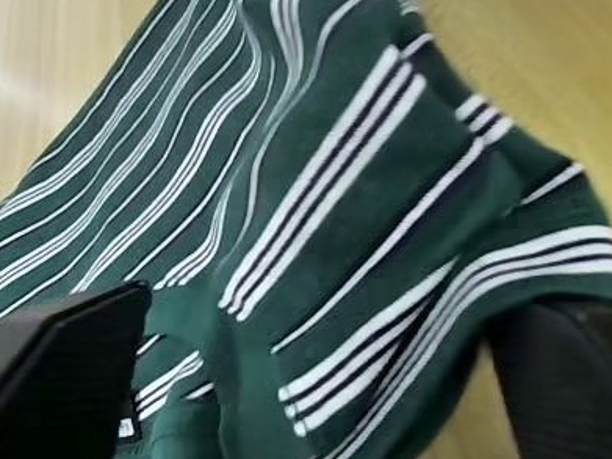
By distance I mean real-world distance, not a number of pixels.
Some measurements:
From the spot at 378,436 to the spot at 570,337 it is 2.2 in.
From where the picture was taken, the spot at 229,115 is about 7.4 in away.
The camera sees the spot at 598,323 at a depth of 2.6 in.
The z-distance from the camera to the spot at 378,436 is 4.3 in.
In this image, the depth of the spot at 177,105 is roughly 8.6 in.
